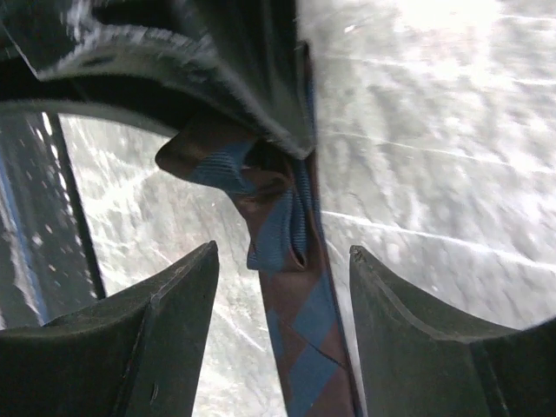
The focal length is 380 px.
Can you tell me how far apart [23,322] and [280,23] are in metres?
0.32

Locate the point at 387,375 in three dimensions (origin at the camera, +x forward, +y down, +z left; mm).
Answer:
(81, 36, -24)

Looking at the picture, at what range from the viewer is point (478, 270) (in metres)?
0.17

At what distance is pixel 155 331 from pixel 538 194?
0.16 m

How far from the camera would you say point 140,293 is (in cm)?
9.6

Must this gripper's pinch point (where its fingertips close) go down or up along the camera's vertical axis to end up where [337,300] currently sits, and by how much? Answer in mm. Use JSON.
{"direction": "down", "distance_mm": 31}

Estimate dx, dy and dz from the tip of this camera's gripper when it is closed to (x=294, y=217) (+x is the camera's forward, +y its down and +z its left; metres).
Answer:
(0.035, -0.014, -0.007)

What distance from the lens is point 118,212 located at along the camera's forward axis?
0.26 m

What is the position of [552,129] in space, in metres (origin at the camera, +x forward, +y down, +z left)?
(0.148, -0.032, -0.113)

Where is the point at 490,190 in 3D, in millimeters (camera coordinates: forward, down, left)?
(162, -8, -94)

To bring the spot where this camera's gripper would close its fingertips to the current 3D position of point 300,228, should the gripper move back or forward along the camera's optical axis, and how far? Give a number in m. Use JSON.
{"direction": "forward", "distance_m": 0.038}

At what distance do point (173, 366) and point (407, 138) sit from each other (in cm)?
13.6

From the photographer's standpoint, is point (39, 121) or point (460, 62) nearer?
point (460, 62)

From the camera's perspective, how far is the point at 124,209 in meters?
0.25

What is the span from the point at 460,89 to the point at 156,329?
15.2 cm

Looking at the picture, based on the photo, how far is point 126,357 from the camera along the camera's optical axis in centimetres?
7.0

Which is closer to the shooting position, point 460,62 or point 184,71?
point 184,71

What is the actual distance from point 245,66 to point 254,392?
19.7cm

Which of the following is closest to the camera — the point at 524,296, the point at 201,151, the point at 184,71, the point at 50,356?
the point at 50,356

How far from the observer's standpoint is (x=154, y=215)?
0.24 m

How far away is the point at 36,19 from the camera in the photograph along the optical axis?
7.6 centimetres

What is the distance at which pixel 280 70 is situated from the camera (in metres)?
0.15

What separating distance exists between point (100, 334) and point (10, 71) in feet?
0.28

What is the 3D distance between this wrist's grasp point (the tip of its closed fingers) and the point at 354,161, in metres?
0.07

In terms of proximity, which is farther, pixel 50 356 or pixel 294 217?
pixel 294 217

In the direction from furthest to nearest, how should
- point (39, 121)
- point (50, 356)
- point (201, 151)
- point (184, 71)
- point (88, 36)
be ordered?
point (39, 121) > point (201, 151) > point (184, 71) > point (88, 36) > point (50, 356)

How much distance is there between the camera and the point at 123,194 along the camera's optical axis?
0.823 feet
